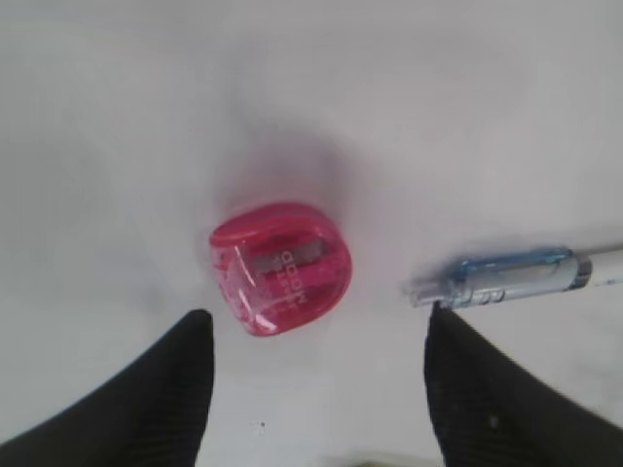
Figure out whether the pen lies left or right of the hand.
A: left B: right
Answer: B: right
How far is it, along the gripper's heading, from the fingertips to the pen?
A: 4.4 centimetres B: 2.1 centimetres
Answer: A: 4.4 centimetres
